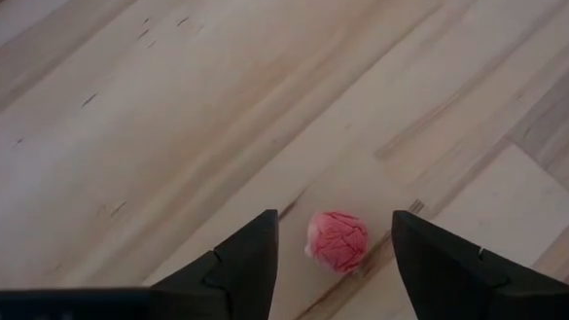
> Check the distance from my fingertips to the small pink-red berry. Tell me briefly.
Close to 2.2 cm.
